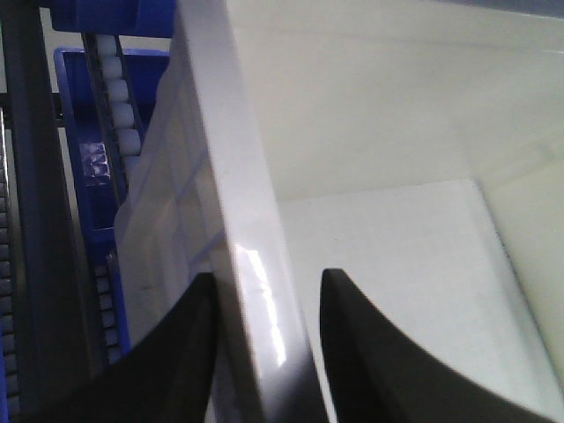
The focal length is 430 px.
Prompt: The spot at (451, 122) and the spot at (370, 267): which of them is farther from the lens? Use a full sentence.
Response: Between the spot at (451, 122) and the spot at (370, 267), the object deeper in the scene is the spot at (370, 267).

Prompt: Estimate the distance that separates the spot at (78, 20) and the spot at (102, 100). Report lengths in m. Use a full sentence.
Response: The estimated distance from the spot at (102, 100) to the spot at (78, 20) is 0.086 meters.

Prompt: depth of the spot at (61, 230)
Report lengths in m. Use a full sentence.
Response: Looking through the camera, the spot at (61, 230) is about 0.368 meters away.

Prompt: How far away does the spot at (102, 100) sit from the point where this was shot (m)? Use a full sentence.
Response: In camera coordinates, the spot at (102, 100) has a depth of 0.464 meters.

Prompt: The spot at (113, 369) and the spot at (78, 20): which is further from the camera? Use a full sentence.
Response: Between the spot at (113, 369) and the spot at (78, 20), the object deeper in the scene is the spot at (78, 20).

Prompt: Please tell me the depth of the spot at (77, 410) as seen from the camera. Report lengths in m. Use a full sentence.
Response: The depth of the spot at (77, 410) is 0.062 meters.

